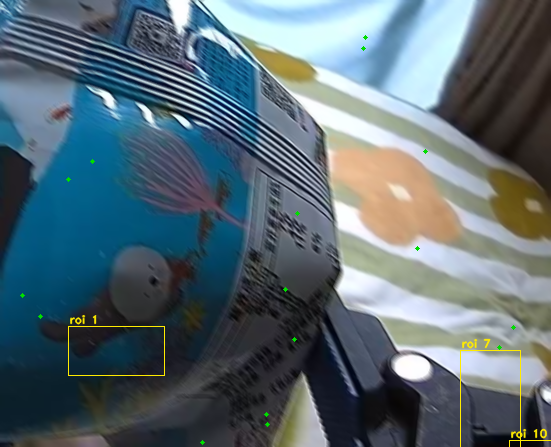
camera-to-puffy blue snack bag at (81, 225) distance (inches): 2.5
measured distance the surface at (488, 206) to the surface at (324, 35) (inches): 28.2
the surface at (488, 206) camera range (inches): 44.1
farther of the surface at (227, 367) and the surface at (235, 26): surface at (235, 26)
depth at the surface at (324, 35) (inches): 58.2
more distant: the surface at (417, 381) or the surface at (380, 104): surface at (380, 104)
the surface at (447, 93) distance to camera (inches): 53.7
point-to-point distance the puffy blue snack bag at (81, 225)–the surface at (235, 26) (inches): 60.7
